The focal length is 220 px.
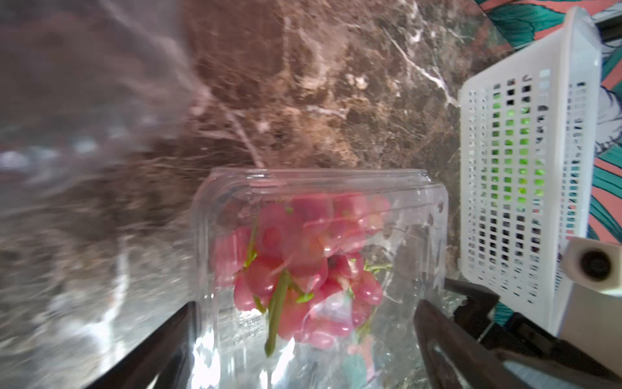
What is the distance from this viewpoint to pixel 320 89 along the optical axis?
0.18 metres

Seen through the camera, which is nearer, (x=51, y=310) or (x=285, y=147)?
(x=51, y=310)

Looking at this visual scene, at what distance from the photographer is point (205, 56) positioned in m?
0.13

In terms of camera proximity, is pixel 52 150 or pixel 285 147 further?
pixel 285 147

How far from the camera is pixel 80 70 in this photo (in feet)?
0.33

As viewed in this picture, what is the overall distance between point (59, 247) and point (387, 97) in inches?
10.30

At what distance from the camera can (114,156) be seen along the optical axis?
0.11 m

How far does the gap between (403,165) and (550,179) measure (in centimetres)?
14.4

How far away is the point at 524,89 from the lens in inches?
9.40

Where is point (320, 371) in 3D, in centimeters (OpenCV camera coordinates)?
(1.4, 15.0, 19.2)

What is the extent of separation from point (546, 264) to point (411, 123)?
205 millimetres

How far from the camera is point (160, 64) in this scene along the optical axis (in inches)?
4.68

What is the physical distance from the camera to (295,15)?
0.530ft

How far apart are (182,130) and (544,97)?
334mm

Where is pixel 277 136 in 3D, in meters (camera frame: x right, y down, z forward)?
(-0.020, -0.036, 0.160)

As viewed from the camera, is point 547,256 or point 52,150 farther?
point 547,256

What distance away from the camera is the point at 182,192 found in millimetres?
129
